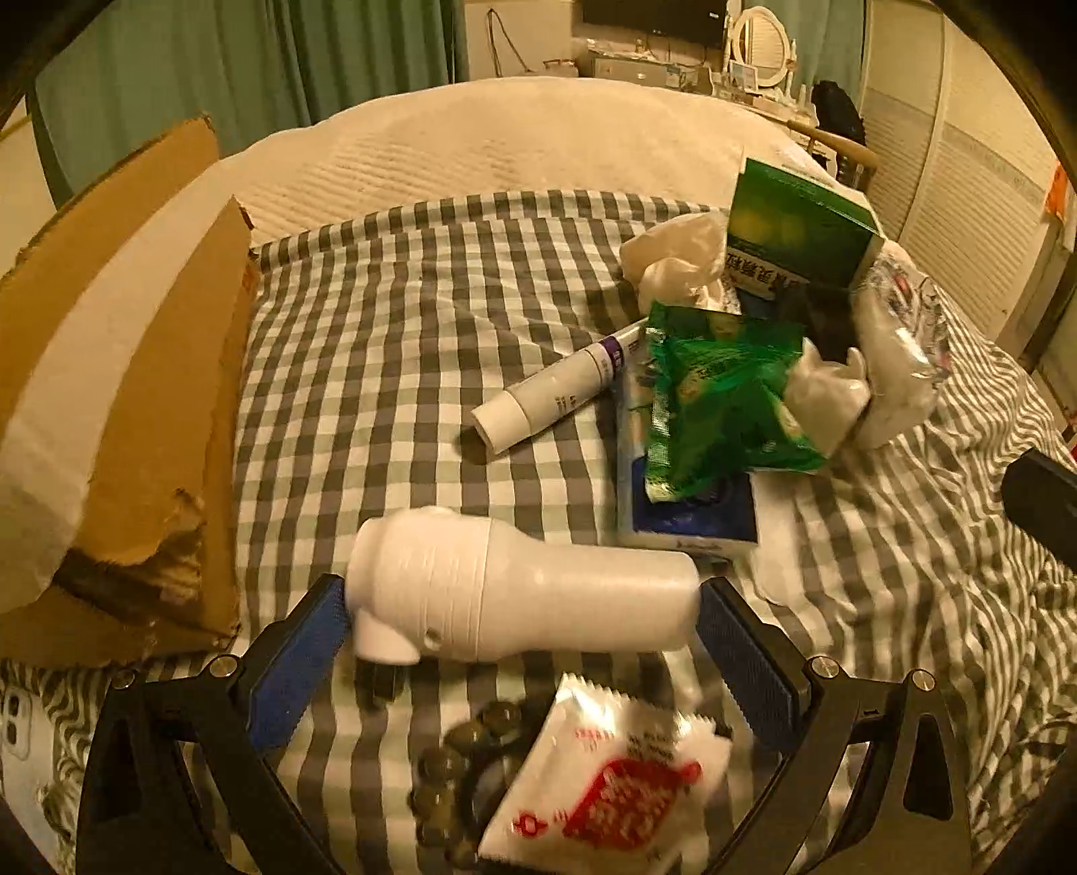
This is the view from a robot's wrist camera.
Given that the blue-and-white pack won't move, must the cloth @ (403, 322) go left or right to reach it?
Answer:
right
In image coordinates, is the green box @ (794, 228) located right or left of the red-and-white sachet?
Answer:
right
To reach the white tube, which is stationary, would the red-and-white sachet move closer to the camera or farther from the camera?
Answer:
farther
